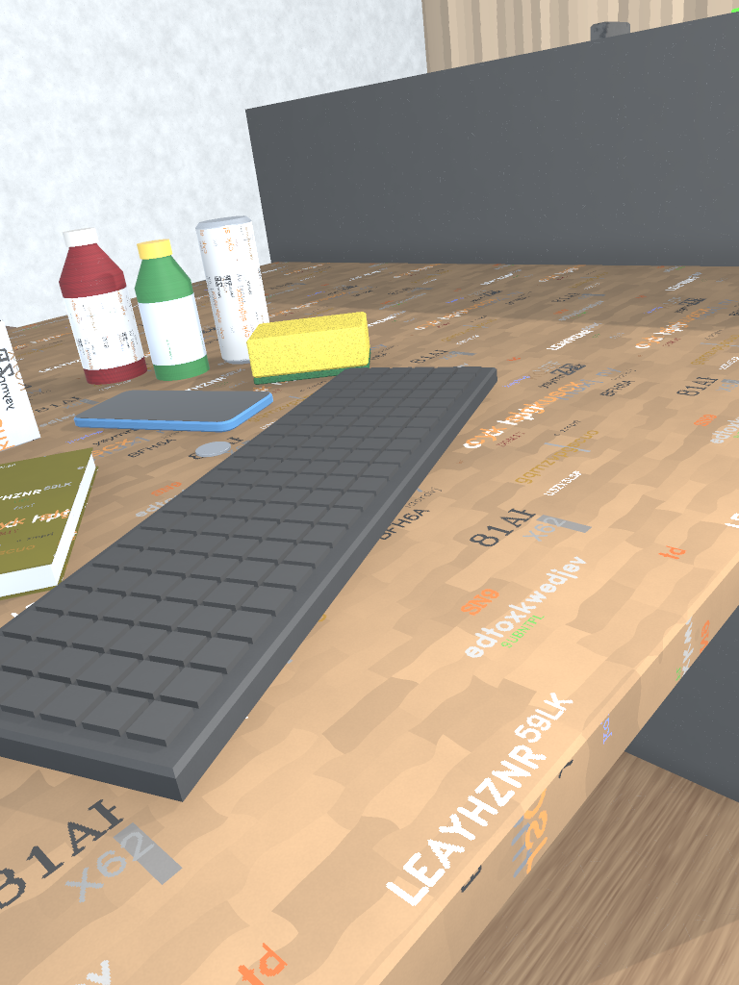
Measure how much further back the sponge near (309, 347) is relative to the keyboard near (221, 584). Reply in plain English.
33.2cm behind.

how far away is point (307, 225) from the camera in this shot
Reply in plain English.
Its depth is about 134.5cm.

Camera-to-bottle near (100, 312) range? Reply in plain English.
It's 72.6cm away.

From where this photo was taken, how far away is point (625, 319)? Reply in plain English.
Depth: 73.5cm.

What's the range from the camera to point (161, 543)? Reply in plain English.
38.0cm or so.

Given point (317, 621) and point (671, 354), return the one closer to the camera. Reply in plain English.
I'd say point (317, 621).

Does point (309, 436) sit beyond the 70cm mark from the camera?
No

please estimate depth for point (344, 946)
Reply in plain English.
19.6cm.

